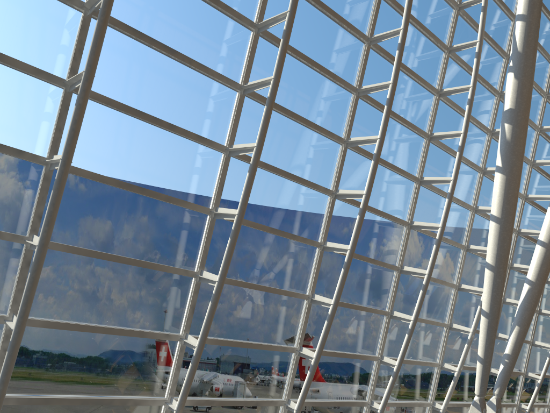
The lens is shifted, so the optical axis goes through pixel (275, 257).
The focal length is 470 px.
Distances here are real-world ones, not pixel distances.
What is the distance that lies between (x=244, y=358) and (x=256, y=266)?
70.5 inches

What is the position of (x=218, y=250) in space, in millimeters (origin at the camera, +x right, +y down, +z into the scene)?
(-1002, -136, 8456)

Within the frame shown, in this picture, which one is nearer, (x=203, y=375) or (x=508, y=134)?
(x=203, y=375)

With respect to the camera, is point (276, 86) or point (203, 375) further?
point (203, 375)

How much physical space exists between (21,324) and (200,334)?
104 inches

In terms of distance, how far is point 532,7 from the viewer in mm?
10505

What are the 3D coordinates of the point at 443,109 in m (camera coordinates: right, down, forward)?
(4.27, -3.75, 12.00)

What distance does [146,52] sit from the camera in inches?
286

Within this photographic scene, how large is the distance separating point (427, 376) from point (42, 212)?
10.5m

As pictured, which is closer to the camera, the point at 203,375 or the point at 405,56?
the point at 203,375

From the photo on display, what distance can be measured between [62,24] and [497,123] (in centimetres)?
1177

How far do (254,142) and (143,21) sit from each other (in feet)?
8.63

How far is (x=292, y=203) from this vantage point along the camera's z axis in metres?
9.37

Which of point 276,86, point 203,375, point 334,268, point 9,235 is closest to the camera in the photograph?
point 9,235

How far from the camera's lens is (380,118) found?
1061 cm

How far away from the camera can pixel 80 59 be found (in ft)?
21.8

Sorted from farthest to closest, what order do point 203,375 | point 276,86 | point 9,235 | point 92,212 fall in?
1. point 203,375
2. point 276,86
3. point 92,212
4. point 9,235

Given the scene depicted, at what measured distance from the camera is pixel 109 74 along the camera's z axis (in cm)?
697

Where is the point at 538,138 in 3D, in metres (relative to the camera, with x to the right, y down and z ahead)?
(8.51, -3.85, 15.26)

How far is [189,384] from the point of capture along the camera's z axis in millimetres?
7741

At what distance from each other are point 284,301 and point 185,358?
2.33 m

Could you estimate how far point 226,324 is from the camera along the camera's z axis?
8.74m

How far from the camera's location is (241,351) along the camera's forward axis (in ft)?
29.6
